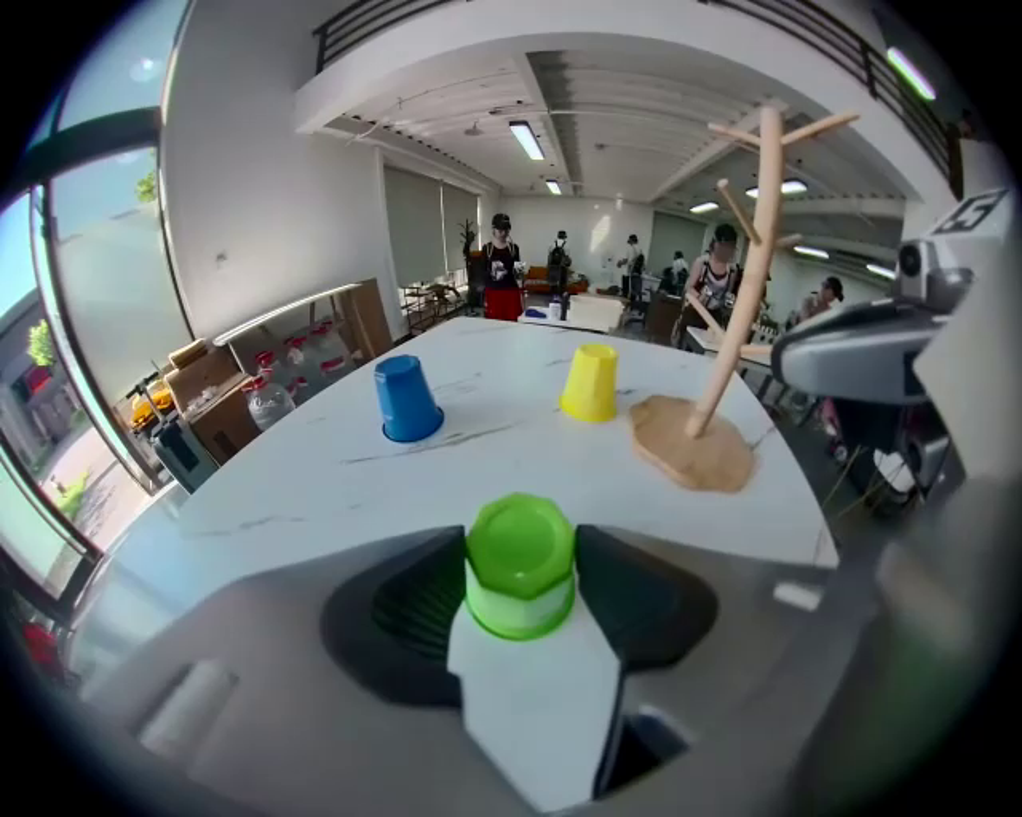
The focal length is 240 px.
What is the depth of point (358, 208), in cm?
197.2
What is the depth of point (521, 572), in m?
0.081
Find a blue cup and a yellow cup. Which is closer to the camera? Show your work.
Blue cup: at (409, 412), depth ≈ 23.8 cm
Yellow cup: at (586, 398), depth ≈ 27.1 cm
Comparison: 23.8 < 27.1
Closer to the camera: blue cup
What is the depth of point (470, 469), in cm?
22.4
